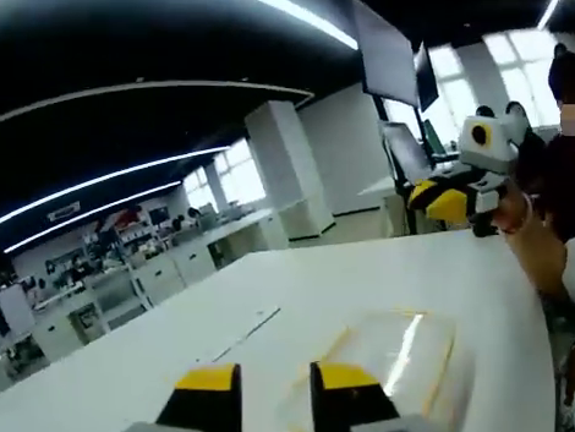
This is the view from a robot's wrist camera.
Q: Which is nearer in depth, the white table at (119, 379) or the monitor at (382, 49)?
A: The white table.
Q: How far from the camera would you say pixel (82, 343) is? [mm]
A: 1475 millimeters.
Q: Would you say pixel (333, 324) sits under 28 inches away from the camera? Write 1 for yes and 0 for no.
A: 1
